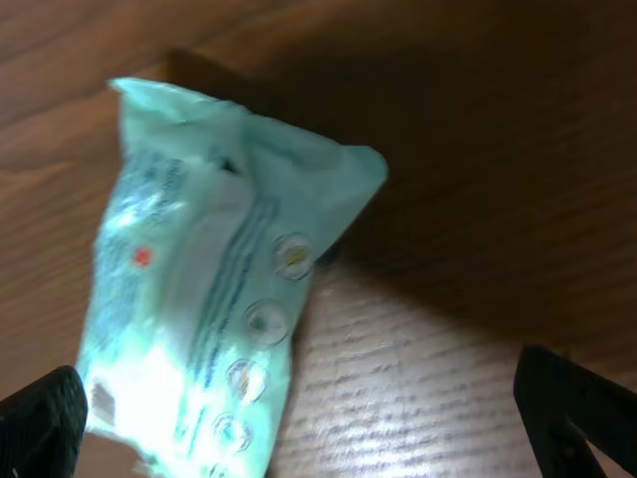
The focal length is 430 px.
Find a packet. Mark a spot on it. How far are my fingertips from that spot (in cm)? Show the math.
Where the fingertips would meet: pixel (287, 395), depth ≈ 9.5 cm
Packet: pixel (243, 191), depth ≈ 11.8 cm
Ahead = object depth − fingertip depth = 11.8 − 9.5 = 2.3 cm
Right of the fingertips ≈ -1.2 cm
Down from the fingertips ≈ -4.7 cm
Straight-line distance = √(ahead² + right² + down²) = √(2.3² + (-1.2)² + (-4.7)²) = 5.4 cm
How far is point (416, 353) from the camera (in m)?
0.132
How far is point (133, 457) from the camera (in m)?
0.164
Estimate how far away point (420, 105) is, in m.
0.127
